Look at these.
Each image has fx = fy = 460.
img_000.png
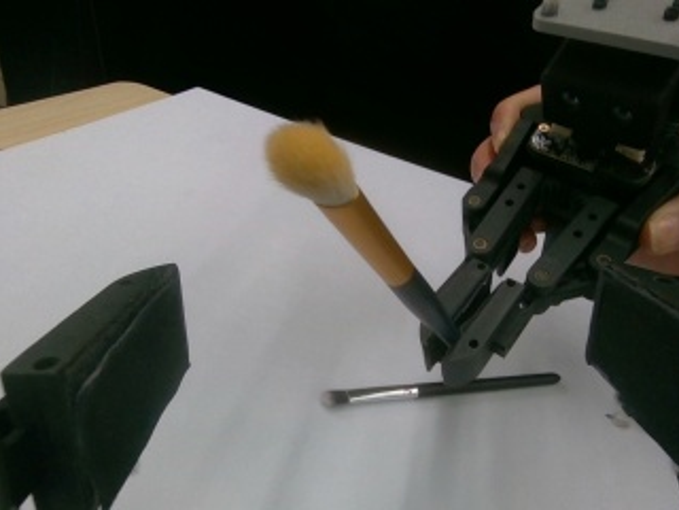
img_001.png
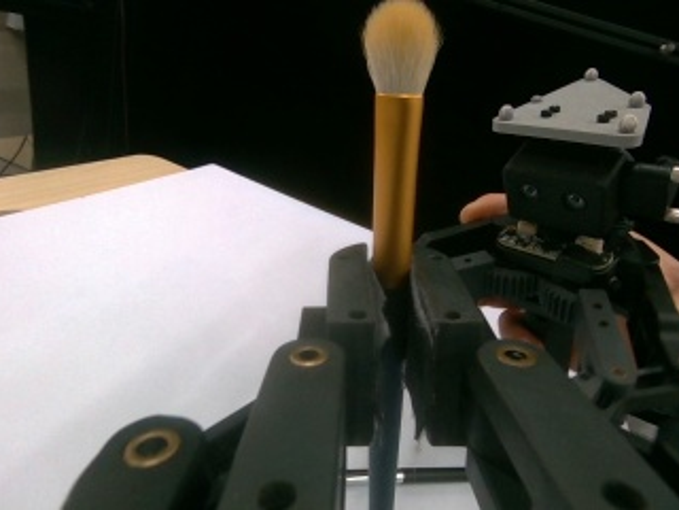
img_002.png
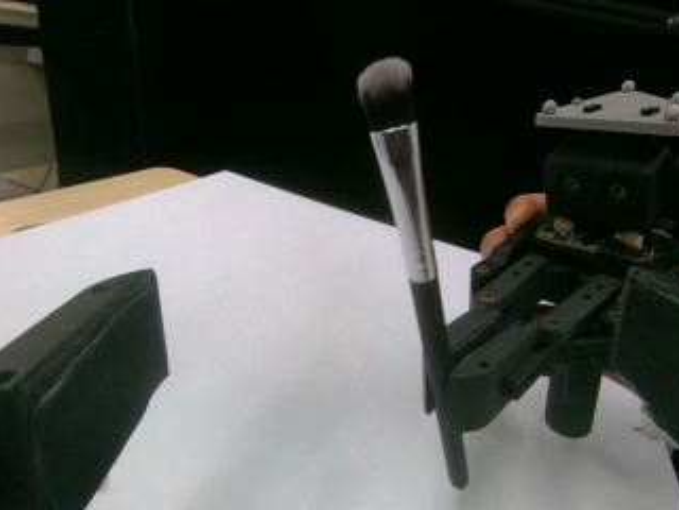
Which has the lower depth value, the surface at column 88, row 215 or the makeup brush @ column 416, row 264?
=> makeup brush @ column 416, row 264
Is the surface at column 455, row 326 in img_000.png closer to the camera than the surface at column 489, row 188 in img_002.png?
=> yes
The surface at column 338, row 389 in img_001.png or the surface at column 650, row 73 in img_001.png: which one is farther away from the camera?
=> surface at column 650, row 73 in img_001.png
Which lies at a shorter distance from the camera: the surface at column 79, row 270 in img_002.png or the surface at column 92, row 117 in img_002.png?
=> surface at column 79, row 270 in img_002.png
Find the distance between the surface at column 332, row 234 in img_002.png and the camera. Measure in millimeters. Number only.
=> 503
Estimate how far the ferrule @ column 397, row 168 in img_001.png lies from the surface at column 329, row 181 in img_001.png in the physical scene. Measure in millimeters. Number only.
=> 1166
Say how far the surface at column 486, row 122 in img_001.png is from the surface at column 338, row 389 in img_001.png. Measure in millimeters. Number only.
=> 1077
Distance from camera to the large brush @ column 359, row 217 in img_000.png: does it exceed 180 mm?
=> no
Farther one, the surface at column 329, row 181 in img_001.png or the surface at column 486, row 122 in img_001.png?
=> surface at column 329, row 181 in img_001.png
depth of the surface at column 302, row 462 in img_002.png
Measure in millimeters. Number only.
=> 233
